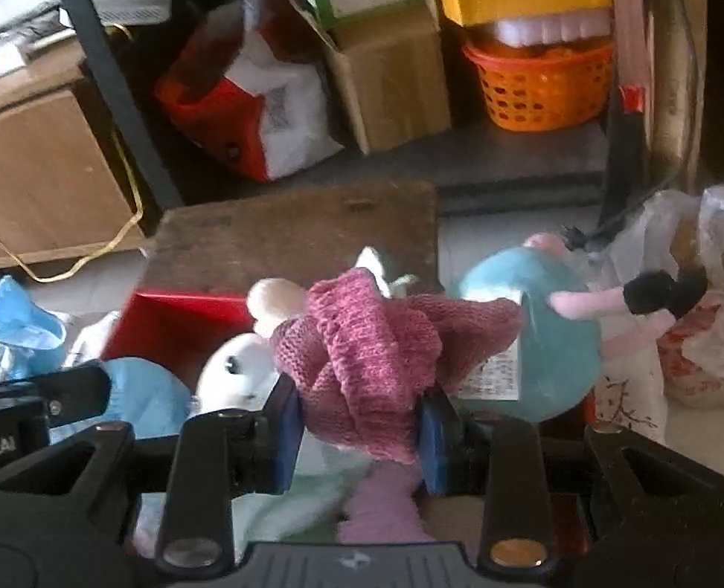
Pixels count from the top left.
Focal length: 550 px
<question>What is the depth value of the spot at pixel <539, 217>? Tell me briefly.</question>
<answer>Somewhere near 68.8 cm.</answer>
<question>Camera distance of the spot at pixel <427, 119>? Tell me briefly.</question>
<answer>Somewhere near 70.7 cm.</answer>
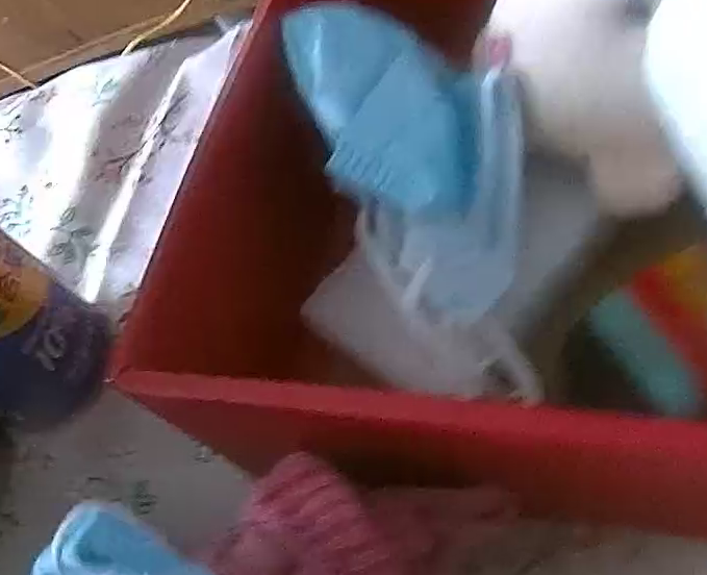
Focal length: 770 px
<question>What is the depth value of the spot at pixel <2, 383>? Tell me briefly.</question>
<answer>Somewhere near 24.1 cm.</answer>
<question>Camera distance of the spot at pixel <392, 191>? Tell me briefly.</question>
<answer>Somewhere near 20.1 cm.</answer>
